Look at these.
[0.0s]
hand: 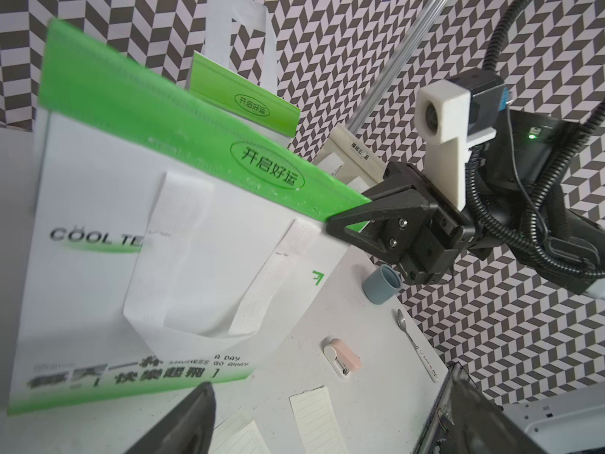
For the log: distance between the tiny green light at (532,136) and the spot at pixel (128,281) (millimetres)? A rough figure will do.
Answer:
320
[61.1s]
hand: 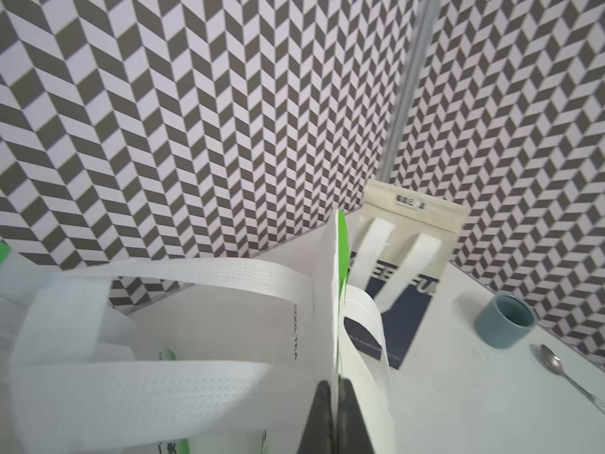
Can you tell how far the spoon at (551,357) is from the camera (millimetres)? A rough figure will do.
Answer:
407
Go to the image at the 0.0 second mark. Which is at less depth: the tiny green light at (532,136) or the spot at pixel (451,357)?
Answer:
tiny green light at (532,136)
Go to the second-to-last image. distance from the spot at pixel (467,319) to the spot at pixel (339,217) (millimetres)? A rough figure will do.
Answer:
652
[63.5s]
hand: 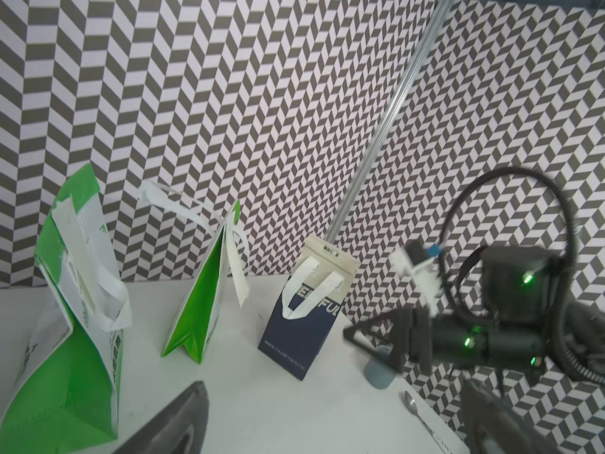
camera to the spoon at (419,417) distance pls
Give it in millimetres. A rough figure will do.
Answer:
567
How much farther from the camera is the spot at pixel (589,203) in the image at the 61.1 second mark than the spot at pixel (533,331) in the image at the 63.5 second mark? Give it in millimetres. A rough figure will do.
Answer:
186
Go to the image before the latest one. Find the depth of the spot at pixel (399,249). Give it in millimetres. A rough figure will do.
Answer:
292
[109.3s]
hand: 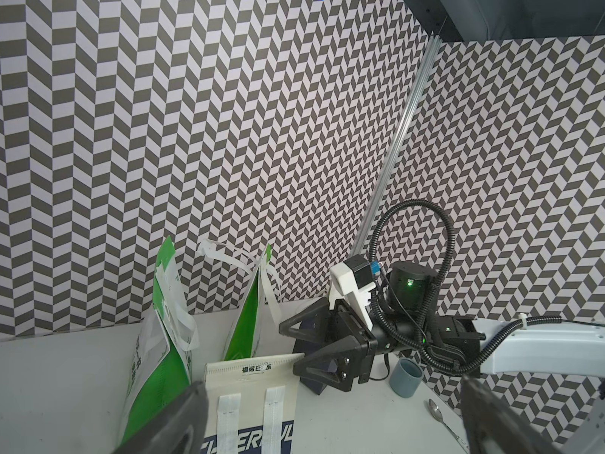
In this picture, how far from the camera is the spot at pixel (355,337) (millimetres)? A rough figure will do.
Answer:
296
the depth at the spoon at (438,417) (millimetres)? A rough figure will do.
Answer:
602
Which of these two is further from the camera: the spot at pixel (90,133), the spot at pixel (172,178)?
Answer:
spot at pixel (172,178)
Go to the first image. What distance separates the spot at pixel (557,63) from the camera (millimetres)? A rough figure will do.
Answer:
511
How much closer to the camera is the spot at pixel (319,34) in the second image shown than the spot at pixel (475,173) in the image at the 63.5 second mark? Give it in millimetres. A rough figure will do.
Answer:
201
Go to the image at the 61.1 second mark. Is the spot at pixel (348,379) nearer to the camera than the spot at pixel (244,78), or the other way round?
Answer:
spot at pixel (348,379)
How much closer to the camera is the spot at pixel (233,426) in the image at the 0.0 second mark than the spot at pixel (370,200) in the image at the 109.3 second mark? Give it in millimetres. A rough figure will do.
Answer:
651
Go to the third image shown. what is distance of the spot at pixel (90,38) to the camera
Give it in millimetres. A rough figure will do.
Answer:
389
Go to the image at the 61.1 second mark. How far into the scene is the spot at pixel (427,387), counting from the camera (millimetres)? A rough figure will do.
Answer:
379
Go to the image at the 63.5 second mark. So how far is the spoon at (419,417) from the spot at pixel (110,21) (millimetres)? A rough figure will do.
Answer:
901
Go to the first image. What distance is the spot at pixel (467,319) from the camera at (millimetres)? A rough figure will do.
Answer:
645
